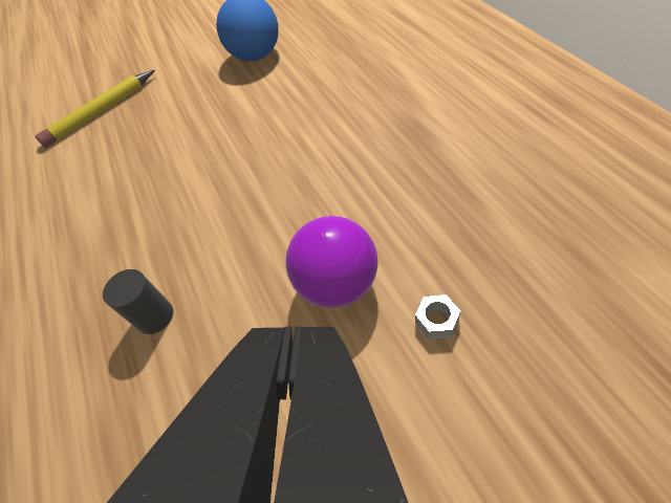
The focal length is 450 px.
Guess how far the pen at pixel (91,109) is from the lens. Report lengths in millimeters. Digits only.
313

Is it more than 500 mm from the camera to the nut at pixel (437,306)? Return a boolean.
false

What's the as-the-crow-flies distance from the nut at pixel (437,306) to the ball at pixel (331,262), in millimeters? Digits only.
52

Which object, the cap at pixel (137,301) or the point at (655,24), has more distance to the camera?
point at (655,24)

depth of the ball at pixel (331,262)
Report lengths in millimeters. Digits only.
175

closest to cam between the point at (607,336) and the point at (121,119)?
point at (607,336)

